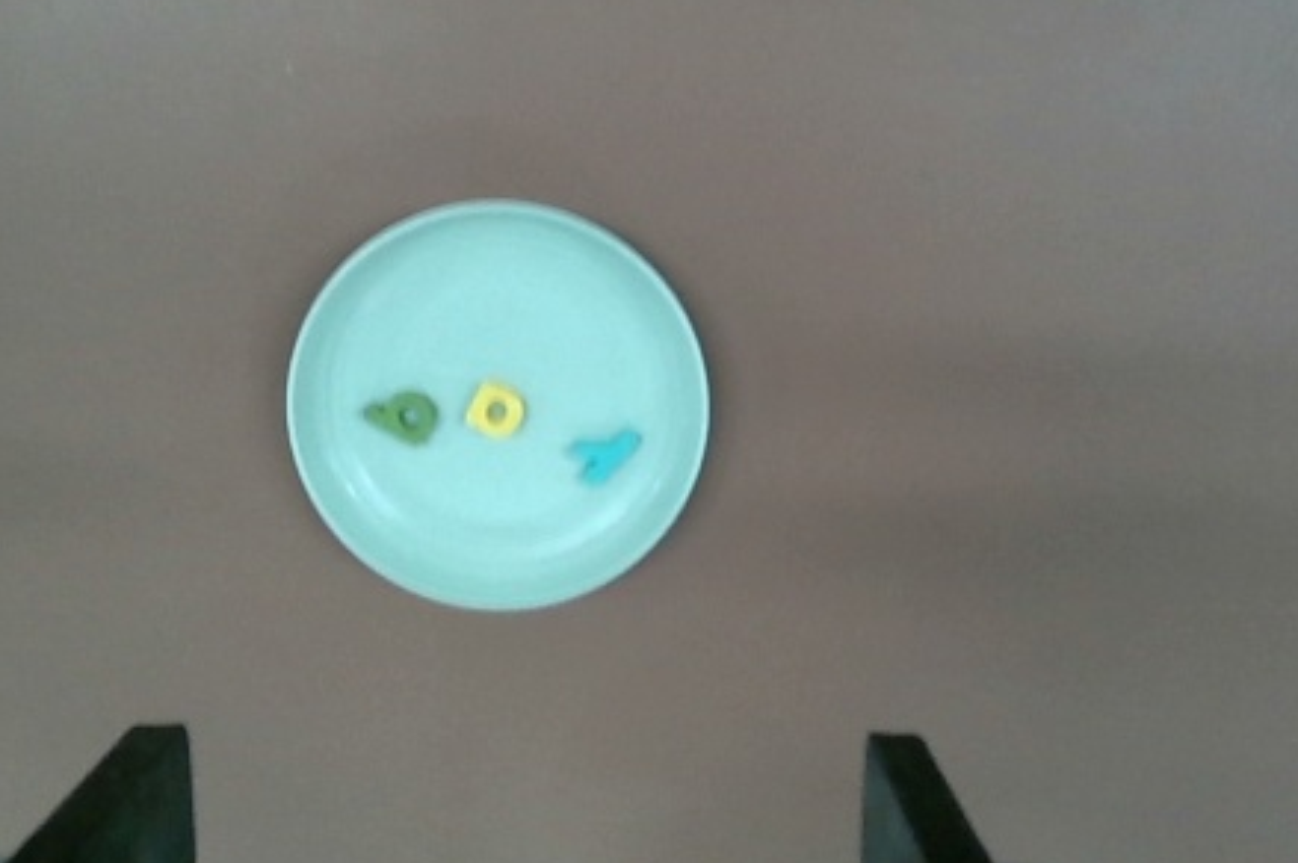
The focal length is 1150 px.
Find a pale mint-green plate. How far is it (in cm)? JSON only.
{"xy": [530, 299], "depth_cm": 54.5}
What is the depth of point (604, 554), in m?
0.564
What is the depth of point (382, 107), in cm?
53.1
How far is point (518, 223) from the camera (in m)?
0.527
